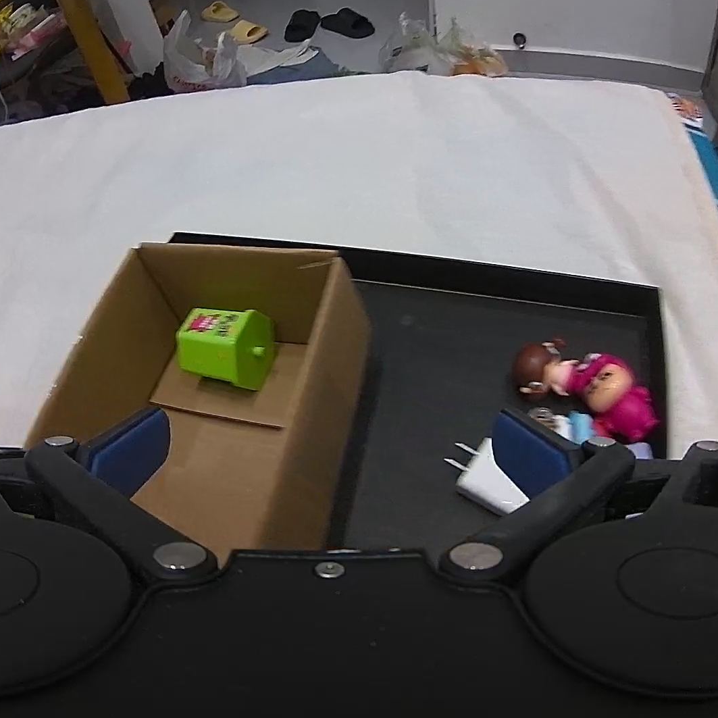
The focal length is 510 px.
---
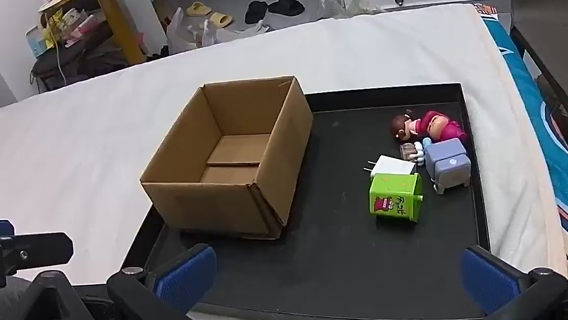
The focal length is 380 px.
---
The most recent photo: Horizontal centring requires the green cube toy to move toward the left.
